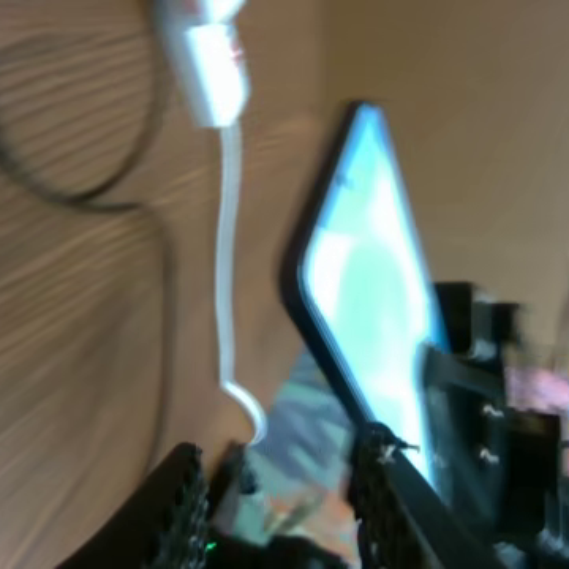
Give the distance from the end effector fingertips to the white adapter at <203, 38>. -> 38.5 centimetres
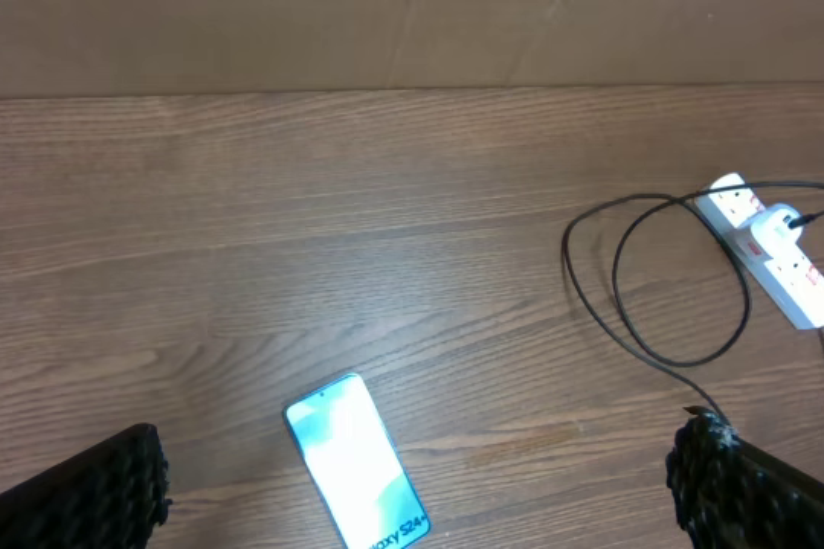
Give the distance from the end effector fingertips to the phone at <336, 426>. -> 37.1 centimetres
